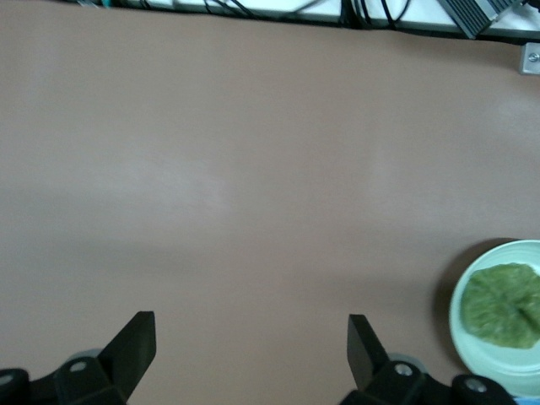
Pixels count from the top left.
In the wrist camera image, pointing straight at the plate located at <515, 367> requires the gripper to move down.
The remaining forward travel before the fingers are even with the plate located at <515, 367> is 24.4 centimetres.
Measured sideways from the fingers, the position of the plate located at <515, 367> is 32.4 centimetres right.
